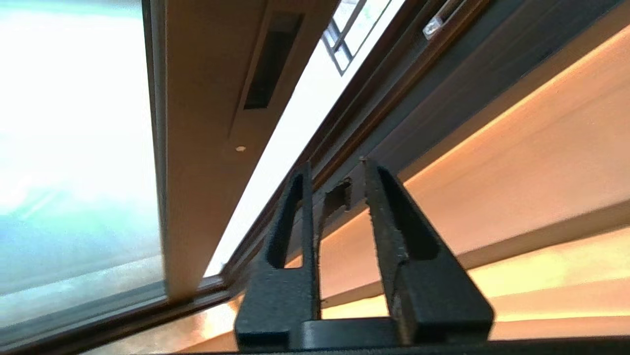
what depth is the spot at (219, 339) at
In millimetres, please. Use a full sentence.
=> The range from the camera to the spot at (219, 339) is 1062 millimetres.
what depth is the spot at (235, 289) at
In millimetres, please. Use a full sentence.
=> The range from the camera to the spot at (235, 289) is 1112 millimetres.
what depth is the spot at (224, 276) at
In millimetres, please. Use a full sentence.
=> The range from the camera to the spot at (224, 276) is 1140 millimetres.
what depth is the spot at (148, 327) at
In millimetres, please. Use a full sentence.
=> The range from the camera to the spot at (148, 327) is 1002 millimetres.
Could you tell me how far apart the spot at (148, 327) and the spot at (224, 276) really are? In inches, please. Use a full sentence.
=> distance from the spot at (148, 327) to the spot at (224, 276) is roughly 10.8 inches
